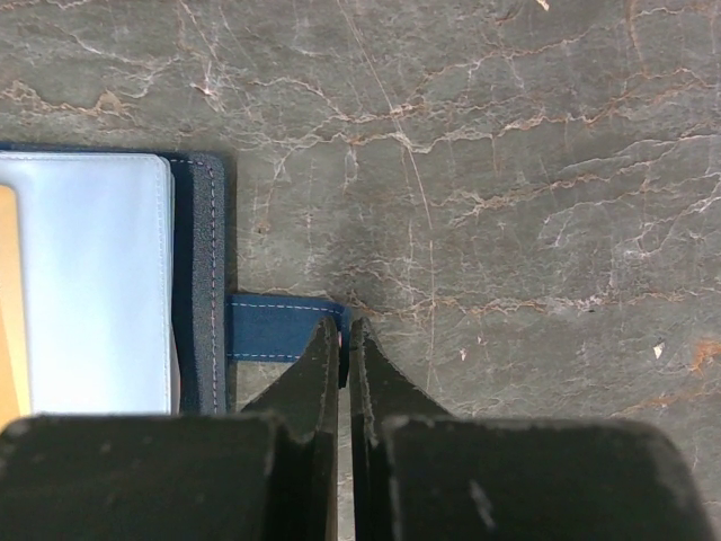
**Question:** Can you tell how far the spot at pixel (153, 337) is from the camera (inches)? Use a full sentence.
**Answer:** The spot at pixel (153, 337) lies at roughly 5.6 in from the camera.

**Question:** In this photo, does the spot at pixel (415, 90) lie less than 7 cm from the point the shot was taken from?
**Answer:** nope

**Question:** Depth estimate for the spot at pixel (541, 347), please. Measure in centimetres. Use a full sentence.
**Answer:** Along the camera's viewing axis, the spot at pixel (541, 347) is 16.8 cm out.

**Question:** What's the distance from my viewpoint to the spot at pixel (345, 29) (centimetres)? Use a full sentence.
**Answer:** In this image, the depth of the spot at pixel (345, 29) is roughly 14.0 cm.

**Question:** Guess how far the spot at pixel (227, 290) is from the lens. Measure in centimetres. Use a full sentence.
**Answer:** From the viewpoint of this photo, the spot at pixel (227, 290) is 14.8 cm away.

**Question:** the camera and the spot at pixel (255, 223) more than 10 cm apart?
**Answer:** yep

